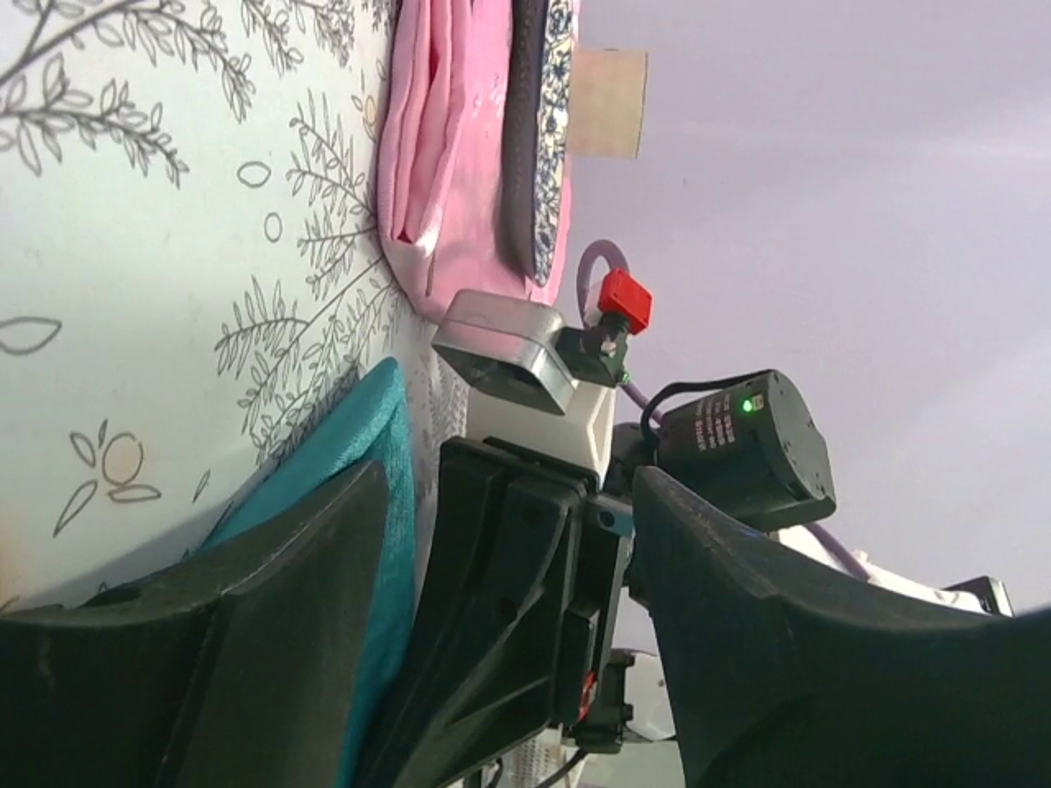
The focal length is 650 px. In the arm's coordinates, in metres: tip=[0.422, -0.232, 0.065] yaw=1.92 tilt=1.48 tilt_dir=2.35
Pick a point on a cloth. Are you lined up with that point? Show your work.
Cloth: pixel (367, 427)
Where the gripper would land if lowered vertically: (313, 465)
Error right in the image ≈ 0.005 m
Error up in the image ≈ 0.008 m
Image right, in the arm's axes = (cos(yaw), sin(yaw)) = (cos(1.92), sin(1.92)) = (-0.342, 0.940)
Image up, in the arm's axes = (-sin(yaw), cos(yaw)) = (-0.940, -0.342)
Move = error right × image right + error up × image up = 0.005 × (-0.342, 0.940) + 0.008 × (-0.940, -0.342) = (-0.009, 0.002) m
Target = tip + move = (0.422, -0.232) + (-0.009, 0.002) = (0.413, -0.230) m
Length of the move = √((-0.009)² + 0.002²) = 0.009 m
Lined up (within 0.02 m)? 0.009 < 0.02, so yes
